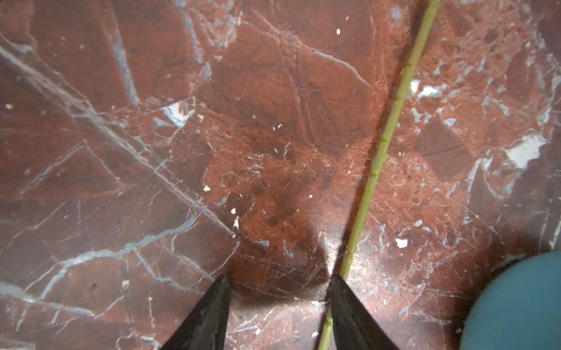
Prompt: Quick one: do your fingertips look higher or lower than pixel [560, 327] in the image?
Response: higher

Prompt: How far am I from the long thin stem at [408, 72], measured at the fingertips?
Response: 4.4 inches

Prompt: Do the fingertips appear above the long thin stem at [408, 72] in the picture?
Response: no

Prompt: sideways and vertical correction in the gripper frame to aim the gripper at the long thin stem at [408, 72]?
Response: right: 2.4 inches, up: 3.4 inches

